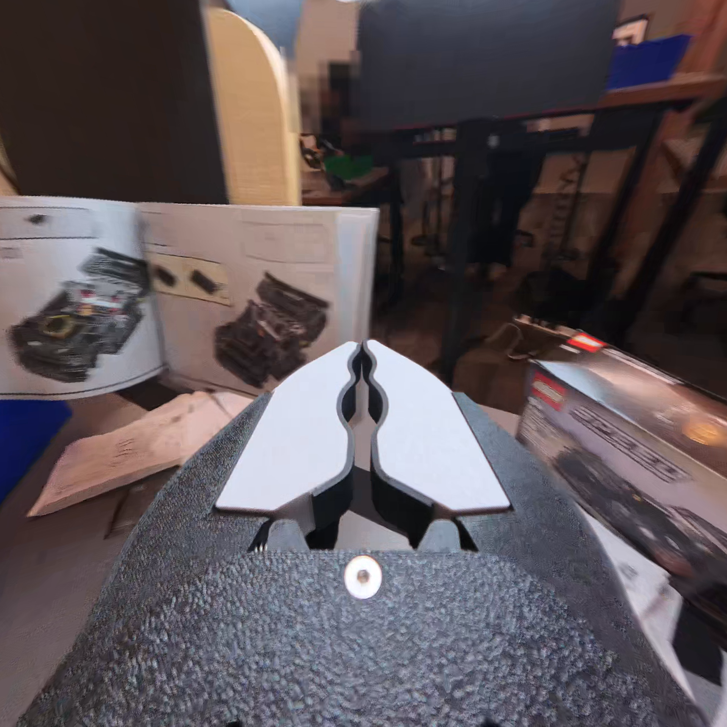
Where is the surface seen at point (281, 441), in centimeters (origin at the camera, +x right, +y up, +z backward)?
(-2.1, -2.0, -7.9)

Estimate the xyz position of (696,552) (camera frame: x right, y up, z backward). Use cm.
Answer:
(22.0, -12.5, -20.2)

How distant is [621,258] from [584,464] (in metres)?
2.12

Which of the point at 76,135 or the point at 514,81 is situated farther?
the point at 76,135

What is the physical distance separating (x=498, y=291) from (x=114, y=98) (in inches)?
82.74

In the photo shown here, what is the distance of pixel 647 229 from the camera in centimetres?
243.8

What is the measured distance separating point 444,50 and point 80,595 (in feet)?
1.76

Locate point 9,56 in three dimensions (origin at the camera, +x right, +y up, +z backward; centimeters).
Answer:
(-27.8, 24.1, -23.9)

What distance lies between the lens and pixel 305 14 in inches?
8.37

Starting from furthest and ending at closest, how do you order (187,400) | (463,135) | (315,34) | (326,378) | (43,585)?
(187,400)
(43,585)
(463,135)
(315,34)
(326,378)

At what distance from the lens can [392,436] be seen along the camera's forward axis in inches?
3.19

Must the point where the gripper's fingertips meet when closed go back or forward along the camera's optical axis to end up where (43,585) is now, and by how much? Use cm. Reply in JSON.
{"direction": "forward", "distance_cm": 15.0}

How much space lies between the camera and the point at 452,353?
414 millimetres

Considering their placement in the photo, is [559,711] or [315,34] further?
[315,34]

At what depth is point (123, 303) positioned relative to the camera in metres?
0.23

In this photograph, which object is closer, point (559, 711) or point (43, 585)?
point (559, 711)

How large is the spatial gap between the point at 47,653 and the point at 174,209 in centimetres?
37.3

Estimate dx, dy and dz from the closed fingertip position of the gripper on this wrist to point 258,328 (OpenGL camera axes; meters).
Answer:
(-0.069, 0.015, -0.059)

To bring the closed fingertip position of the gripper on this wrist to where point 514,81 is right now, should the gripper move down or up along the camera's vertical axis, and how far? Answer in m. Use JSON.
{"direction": "up", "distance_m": 0.173}

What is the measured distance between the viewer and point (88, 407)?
0.49m

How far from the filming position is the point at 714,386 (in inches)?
48.61

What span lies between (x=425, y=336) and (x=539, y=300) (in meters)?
0.65

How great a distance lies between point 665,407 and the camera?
0.643ft

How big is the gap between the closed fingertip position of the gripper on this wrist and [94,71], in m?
0.26

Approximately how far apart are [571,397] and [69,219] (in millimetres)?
367

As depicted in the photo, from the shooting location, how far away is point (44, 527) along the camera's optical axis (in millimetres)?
340

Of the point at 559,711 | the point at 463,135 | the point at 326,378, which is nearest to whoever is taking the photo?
the point at 559,711
